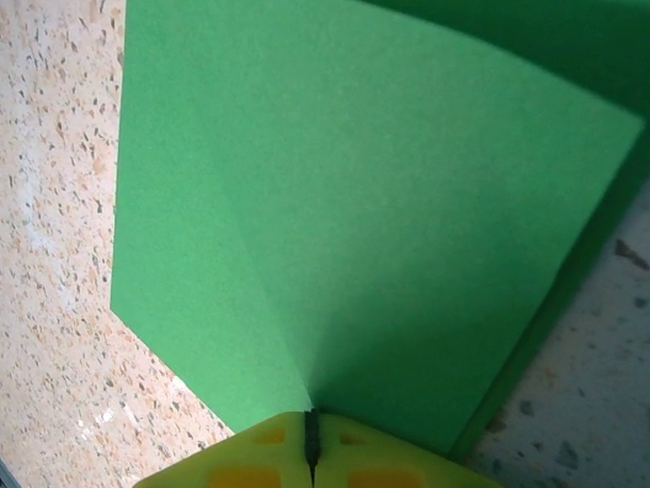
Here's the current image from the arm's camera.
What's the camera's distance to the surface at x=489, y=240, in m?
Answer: The surface at x=489, y=240 has a depth from the camera of 0.063 meters.
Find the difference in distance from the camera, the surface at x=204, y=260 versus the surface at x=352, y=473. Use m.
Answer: From the viewpoint, the surface at x=204, y=260 is farther than the surface at x=352, y=473 by approximately 0.035 meters.
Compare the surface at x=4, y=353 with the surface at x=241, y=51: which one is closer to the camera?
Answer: Between the surface at x=4, y=353 and the surface at x=241, y=51, the one closer to the camera is the surface at x=241, y=51.
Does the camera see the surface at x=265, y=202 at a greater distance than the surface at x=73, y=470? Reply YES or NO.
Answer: NO
